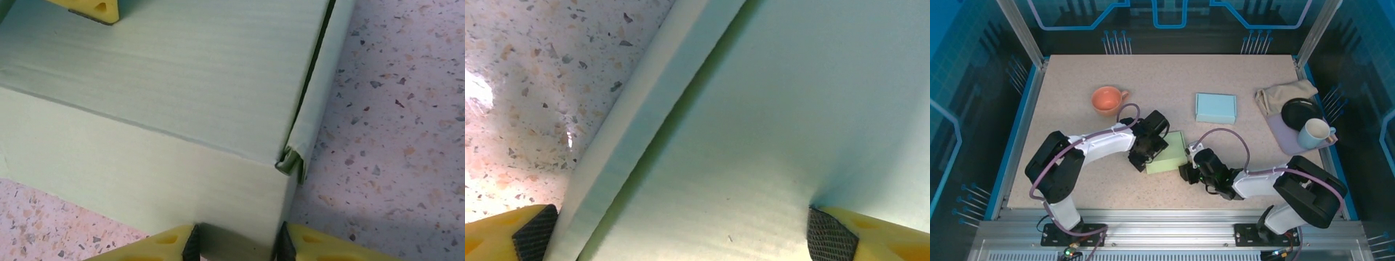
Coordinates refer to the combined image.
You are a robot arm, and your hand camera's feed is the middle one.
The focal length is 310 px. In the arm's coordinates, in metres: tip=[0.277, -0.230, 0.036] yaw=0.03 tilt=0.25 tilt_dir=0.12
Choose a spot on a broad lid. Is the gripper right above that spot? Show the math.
Broad lid: at (781, 118)
Spot straight below the gripper: (682, 222)
Error right in the picture: about 0.025 m
Error up in the picture: about 0.035 m
Picture right, in the arm's axes = (cos(yaw), sin(yaw)) = (cos(0.03), sin(0.03)) = (1.000, 0.030)
Picture up, in the arm's axes = (-sin(yaw), cos(yaw)) = (-0.030, 1.000)
Move = error right * picture right + error up * picture up = 0.025 * (1.000, 0.030) + 0.035 * (-0.030, 1.000) = (0.024, 0.036) m
Goal = tip + move = (0.277, -0.230) + (0.024, 0.036) = (0.301, -0.194) m
Distance to move = sqrt(0.024^2 + 0.036^2) = 0.043 m
Lined up (within 0.02 m)? 0.043 >= 0.02, so no
